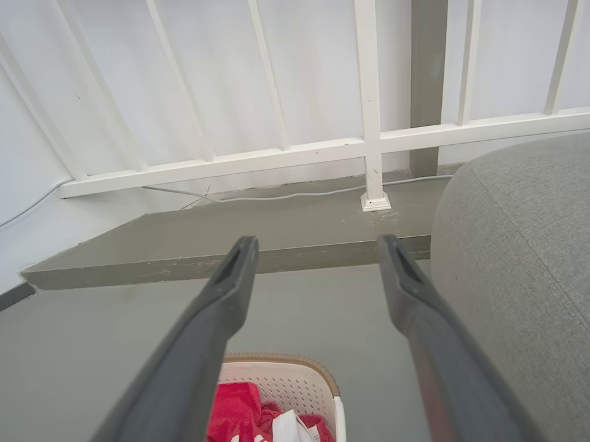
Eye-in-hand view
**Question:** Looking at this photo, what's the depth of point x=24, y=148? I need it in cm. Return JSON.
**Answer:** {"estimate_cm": 76.1}

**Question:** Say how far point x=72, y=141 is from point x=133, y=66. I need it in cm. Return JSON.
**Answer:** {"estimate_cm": 27.5}

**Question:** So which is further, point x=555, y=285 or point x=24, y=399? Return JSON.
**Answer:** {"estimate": "point x=24, y=399"}

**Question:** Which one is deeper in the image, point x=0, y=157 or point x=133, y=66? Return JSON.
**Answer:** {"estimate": "point x=133, y=66"}

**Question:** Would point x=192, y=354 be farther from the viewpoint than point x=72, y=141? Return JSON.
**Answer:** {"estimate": false}

